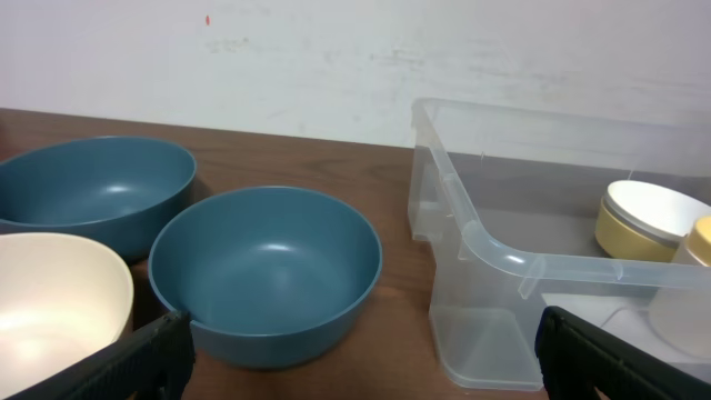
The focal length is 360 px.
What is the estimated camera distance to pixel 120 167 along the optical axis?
15.69 inches

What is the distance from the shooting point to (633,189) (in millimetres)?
417

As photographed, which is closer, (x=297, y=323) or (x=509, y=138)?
(x=297, y=323)

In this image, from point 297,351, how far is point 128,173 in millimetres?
312

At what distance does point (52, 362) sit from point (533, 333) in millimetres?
314

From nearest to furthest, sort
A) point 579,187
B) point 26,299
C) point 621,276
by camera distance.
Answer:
point 621,276
point 26,299
point 579,187

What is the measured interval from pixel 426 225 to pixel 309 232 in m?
0.12

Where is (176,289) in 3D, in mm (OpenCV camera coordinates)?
(-136, 66, 267)

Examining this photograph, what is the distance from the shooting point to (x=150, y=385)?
79mm

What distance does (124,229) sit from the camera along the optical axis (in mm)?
283

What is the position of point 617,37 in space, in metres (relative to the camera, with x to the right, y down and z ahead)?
(0.379, -0.240, 0.523)

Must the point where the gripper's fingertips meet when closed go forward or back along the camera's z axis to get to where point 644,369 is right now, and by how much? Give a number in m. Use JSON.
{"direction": "back", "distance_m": 0.033}

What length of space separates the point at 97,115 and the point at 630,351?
728mm

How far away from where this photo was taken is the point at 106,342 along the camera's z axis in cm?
24.8

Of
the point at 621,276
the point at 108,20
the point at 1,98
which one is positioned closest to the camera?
the point at 621,276

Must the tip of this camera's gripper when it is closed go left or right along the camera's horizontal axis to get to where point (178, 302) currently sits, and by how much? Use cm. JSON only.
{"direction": "left", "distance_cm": 13.0}

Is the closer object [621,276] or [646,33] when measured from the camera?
[621,276]

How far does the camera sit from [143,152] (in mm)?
396

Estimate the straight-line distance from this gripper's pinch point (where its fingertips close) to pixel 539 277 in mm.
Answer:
123

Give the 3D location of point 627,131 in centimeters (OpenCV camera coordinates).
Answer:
(31.3, -8.1, 41.6)

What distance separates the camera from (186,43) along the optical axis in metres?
0.53

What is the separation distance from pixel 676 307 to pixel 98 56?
719 millimetres

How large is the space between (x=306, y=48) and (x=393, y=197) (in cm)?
26.0

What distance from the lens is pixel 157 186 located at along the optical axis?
1.326 feet

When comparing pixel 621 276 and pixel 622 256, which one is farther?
pixel 622 256

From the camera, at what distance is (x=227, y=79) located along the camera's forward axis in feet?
1.83

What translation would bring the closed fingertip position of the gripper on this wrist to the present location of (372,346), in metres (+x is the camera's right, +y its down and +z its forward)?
(0.012, 0.080, 0.187)
